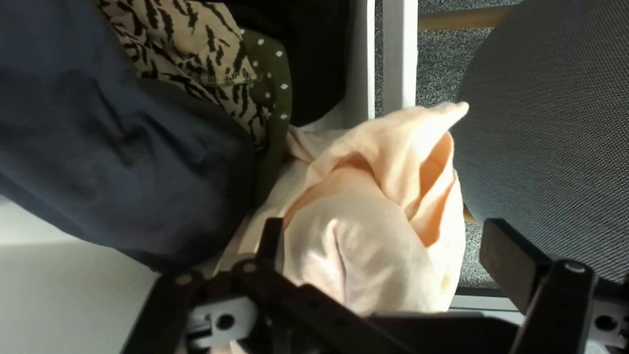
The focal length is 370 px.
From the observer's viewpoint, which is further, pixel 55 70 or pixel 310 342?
pixel 55 70

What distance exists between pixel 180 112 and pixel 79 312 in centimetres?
16.5

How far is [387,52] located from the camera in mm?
181

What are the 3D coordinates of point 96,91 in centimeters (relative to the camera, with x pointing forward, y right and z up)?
(16.0, -9.4, 3.7)

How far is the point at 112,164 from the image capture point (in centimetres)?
17.6

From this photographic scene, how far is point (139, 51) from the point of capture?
0.673 ft

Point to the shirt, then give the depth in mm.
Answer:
[364, 242], 149 mm

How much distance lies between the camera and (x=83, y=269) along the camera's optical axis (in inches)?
11.28

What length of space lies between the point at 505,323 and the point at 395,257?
5.5 centimetres

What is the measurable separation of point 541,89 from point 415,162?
0.824ft

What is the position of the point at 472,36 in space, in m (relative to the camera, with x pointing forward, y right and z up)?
(0.941, 0.401, 0.356)

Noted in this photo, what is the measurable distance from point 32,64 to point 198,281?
110mm

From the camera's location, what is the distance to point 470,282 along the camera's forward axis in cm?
109.1

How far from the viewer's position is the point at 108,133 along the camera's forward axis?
170 millimetres

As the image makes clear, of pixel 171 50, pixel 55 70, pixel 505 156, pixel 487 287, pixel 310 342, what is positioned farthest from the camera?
pixel 487 287

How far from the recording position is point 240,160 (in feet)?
0.740

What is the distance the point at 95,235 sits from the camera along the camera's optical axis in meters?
0.193

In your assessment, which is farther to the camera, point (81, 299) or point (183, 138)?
point (81, 299)
